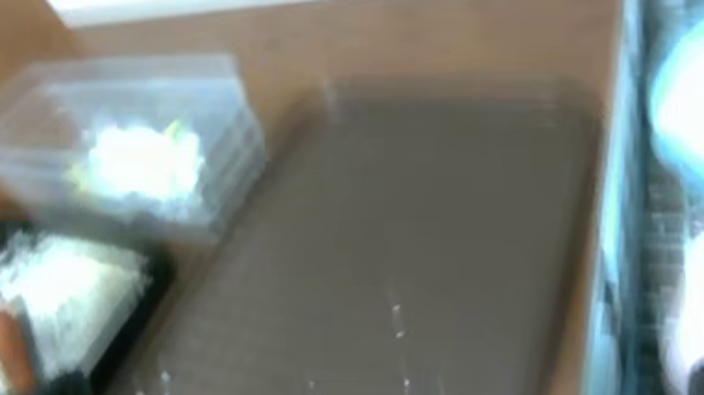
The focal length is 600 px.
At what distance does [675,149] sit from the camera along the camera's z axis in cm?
35.9

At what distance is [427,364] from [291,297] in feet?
0.410

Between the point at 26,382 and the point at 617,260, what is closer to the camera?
the point at 617,260

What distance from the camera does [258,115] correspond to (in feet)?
2.101

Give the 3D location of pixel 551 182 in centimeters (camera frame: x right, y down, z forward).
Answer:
(15.1, -1.1, 44.8)

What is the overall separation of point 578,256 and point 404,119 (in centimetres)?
22.0

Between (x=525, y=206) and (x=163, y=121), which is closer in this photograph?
(x=525, y=206)

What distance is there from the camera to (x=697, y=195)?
38.3 centimetres

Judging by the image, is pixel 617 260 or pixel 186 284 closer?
pixel 617 260

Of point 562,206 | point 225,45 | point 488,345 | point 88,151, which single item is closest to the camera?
point 488,345

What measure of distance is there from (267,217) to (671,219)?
12.55 inches

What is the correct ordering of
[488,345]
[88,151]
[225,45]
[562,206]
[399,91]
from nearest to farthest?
1. [488,345]
2. [562,206]
3. [399,91]
4. [88,151]
5. [225,45]

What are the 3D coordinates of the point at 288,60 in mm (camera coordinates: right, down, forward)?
(-73, -158, 695)

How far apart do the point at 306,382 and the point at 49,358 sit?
242 mm

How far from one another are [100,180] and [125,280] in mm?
126

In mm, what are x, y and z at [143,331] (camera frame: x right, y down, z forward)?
(-168, 108, 493)

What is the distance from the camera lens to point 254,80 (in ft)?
2.276

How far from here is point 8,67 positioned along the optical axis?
972 millimetres

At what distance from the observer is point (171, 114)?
2.145ft

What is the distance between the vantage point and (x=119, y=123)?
0.711m

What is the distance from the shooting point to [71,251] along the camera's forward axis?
0.593 meters

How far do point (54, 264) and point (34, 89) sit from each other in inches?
8.86

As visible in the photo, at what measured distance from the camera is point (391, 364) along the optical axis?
39.7 centimetres
